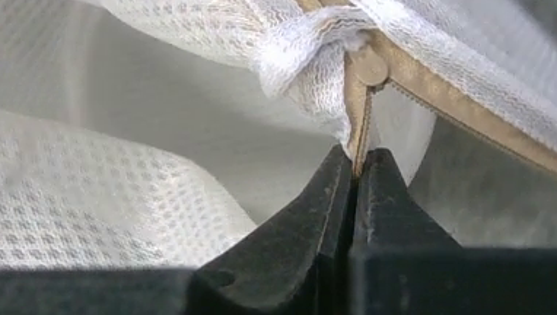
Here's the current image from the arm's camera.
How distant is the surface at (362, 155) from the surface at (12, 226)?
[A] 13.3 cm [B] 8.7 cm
A
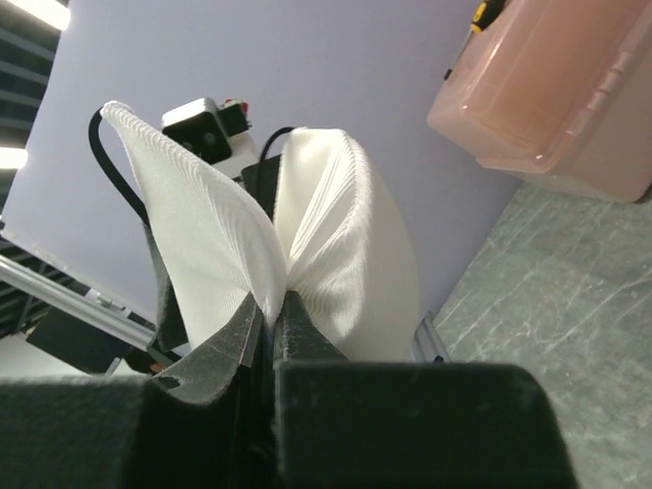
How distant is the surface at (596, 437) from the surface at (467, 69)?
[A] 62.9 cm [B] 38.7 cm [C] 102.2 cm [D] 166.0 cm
B
